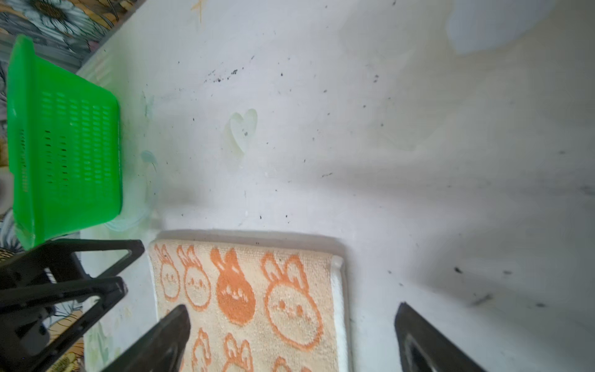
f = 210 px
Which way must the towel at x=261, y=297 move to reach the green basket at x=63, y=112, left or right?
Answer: left
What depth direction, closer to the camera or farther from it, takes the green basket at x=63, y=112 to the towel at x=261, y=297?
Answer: closer
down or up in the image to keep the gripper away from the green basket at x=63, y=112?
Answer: down
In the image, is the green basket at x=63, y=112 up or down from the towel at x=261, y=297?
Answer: up
